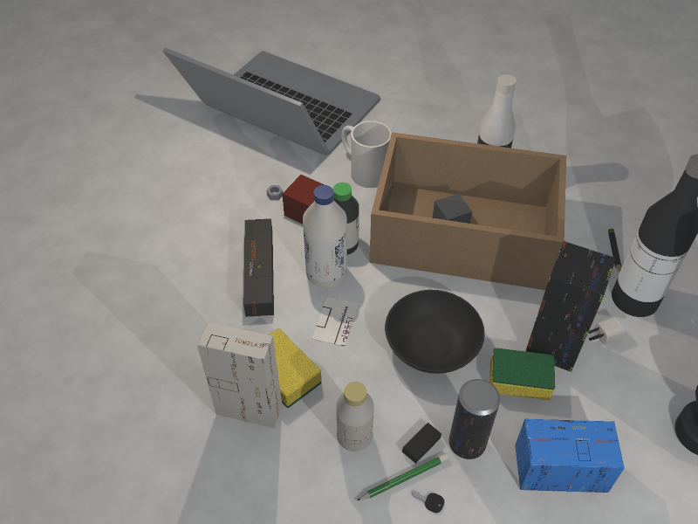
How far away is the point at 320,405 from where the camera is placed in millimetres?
1112

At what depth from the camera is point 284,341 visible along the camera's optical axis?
1.142 meters

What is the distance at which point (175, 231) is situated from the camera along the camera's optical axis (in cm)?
133.2

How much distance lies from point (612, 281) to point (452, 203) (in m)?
0.297

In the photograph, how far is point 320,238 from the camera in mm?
1161

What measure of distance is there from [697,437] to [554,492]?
0.701 feet

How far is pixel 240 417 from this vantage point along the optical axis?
3.569 ft

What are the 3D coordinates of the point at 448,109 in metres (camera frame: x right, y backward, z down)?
(0.202, -1.549, -0.311)

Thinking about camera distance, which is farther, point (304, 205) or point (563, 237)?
point (304, 205)

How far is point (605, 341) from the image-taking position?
117.2 cm

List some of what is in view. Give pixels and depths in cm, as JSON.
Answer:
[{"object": "block", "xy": [421, 443], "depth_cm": 105.8}, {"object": "cube", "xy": [452, 210], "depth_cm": 129.7}]

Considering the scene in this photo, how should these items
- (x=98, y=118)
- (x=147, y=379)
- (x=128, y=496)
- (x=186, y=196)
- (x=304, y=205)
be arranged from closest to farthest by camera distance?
1. (x=128, y=496)
2. (x=147, y=379)
3. (x=304, y=205)
4. (x=186, y=196)
5. (x=98, y=118)

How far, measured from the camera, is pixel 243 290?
1206mm

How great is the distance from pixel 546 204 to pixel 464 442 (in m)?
0.526

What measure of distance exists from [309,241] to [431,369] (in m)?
0.273

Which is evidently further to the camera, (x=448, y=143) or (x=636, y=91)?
(x=636, y=91)

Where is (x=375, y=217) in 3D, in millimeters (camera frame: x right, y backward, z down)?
(42, -1200, -70)

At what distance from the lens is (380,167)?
136.9 centimetres
